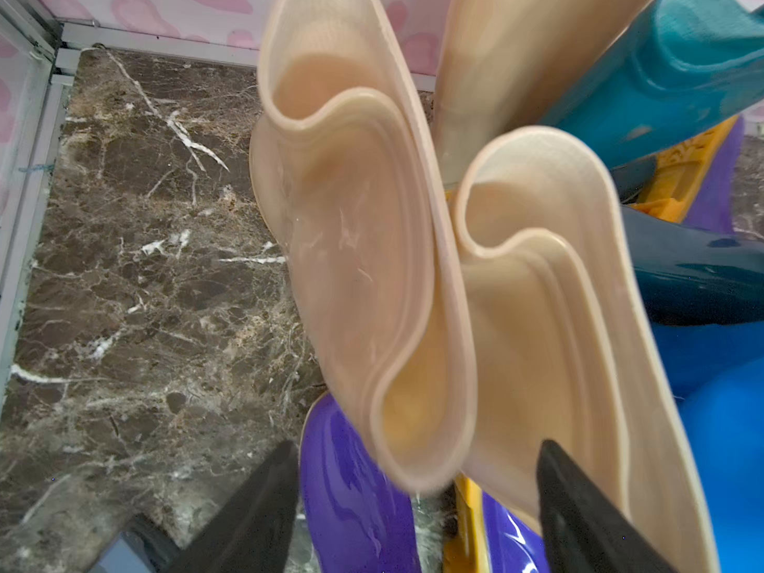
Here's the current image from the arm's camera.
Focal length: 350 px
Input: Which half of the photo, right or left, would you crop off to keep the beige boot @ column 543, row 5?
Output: Left
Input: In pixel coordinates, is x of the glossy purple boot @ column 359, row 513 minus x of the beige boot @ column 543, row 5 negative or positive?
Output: Negative
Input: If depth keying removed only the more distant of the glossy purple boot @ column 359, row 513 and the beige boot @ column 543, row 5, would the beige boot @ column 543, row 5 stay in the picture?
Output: Yes
